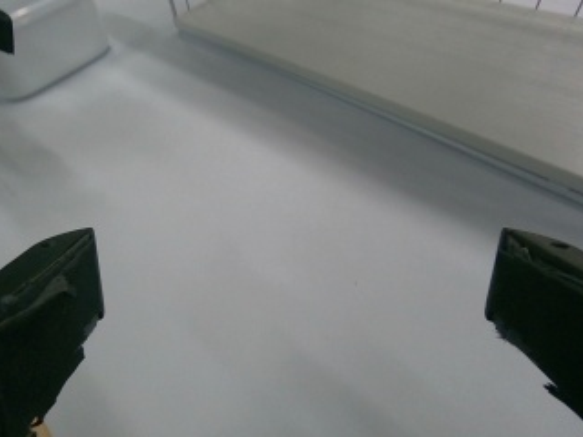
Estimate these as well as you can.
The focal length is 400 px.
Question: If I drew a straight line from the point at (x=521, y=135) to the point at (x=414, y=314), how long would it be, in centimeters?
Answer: Best guess: 11.9 cm.

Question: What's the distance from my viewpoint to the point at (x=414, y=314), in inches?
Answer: 7.1 in or so.

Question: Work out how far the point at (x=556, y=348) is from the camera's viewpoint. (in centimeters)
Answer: About 7.5 cm.

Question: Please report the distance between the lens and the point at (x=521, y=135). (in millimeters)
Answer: Somewhere near 223 mm.

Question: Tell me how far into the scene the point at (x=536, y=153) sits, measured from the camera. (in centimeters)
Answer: I'd estimate 21.4 cm.

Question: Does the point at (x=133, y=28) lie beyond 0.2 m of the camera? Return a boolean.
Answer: True

